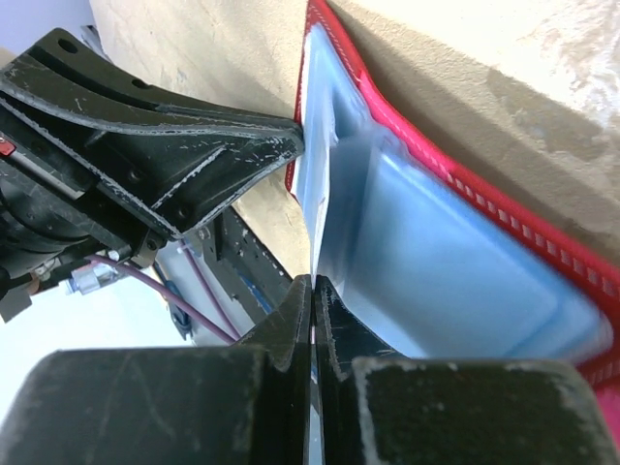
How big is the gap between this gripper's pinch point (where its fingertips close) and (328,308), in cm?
4.3

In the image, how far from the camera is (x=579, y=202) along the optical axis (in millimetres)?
100

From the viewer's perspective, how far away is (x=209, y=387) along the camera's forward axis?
32 mm

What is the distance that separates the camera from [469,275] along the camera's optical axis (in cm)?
11.7

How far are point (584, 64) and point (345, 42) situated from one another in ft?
0.249

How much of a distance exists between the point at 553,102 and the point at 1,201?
0.235 metres

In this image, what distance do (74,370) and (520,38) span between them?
0.115m

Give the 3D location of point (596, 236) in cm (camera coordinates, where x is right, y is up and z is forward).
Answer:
(7.4, 0.0, 10.0)

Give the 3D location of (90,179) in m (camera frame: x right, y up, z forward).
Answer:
(-0.100, 0.026, 0.166)

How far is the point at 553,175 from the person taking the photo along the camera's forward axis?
103 millimetres

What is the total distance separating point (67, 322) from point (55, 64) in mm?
2208

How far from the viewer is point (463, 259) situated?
0.382 feet

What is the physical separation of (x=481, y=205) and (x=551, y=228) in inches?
0.72

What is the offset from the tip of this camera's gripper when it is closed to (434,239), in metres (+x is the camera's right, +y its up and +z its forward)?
(0.039, 0.017, -0.026)

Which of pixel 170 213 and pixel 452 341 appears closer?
pixel 452 341

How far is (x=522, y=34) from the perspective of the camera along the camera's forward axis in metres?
0.096

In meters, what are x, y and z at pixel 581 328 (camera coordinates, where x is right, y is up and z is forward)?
(0.066, -0.023, 0.094)

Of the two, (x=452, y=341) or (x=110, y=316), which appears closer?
(x=452, y=341)

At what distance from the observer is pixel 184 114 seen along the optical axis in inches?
6.82

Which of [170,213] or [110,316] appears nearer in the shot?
[170,213]

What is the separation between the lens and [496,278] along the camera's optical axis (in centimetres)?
10.9

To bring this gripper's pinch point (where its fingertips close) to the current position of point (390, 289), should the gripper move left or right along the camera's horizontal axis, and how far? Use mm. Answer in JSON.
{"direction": "right", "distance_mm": 31}

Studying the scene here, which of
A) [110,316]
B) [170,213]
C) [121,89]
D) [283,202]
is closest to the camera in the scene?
[121,89]

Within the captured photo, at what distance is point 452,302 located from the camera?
5.05 inches

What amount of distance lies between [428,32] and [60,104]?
0.139 meters

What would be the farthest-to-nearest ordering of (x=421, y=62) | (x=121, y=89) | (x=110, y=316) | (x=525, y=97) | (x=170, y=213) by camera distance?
(x=110, y=316)
(x=170, y=213)
(x=121, y=89)
(x=421, y=62)
(x=525, y=97)

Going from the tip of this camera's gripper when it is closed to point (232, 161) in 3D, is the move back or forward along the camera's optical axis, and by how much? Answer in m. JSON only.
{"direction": "forward", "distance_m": 0.034}
